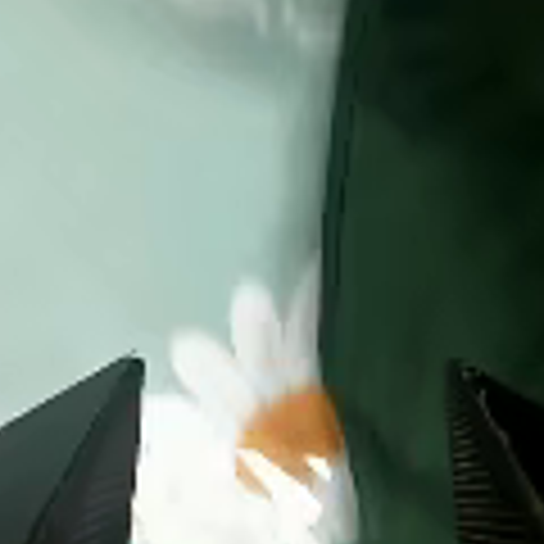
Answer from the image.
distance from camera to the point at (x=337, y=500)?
32.4 cm
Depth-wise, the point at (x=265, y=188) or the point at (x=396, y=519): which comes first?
the point at (x=265, y=188)
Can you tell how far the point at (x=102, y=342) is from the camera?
25.7 cm
